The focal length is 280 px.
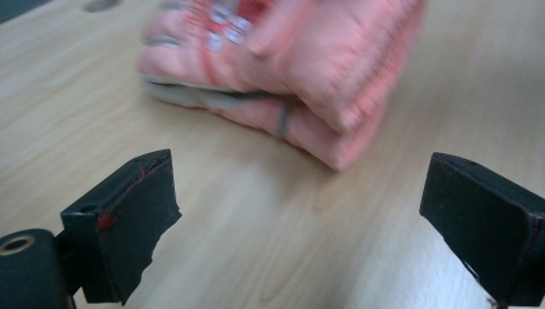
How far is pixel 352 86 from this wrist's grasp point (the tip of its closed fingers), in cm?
5.5

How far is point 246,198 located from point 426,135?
0.135 metres

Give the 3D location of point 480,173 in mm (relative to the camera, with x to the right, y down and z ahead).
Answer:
(57, 5, 76)

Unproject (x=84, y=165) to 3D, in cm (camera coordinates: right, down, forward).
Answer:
(-14.0, 0.8, 20.6)

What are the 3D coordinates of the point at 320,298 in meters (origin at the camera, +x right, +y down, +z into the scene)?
(0.024, 0.073, 0.141)

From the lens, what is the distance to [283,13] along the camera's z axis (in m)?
0.148

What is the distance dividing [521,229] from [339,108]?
91 millimetres

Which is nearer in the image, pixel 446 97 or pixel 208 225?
pixel 208 225

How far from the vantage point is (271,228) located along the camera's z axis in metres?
0.165

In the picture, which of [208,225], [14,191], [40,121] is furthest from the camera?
[40,121]

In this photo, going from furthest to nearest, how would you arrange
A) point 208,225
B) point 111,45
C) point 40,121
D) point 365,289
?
point 111,45
point 40,121
point 208,225
point 365,289

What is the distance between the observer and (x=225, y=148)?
0.673ft

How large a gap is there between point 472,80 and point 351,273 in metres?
0.193

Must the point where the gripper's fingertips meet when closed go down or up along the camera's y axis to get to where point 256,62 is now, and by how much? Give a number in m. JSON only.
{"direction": "up", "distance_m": 0.059}

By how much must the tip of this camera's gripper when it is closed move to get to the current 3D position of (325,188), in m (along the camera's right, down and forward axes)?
(0.024, 0.014, 0.065)

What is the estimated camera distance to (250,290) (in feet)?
0.479

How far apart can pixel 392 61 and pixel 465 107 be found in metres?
0.098

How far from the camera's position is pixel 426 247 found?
0.152 meters

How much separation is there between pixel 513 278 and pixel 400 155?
13.4cm

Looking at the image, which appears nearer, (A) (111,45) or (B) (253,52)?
(B) (253,52)

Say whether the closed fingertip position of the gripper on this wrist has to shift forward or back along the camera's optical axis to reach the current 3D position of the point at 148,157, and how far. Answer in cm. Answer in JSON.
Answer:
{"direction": "back", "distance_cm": 2.8}

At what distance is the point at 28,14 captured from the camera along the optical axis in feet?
1.222

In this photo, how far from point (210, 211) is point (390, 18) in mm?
146

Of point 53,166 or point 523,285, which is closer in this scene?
point 523,285

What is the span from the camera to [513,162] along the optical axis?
0.590 feet

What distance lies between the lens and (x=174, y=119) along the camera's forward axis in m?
0.228

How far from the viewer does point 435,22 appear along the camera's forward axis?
0.934 ft
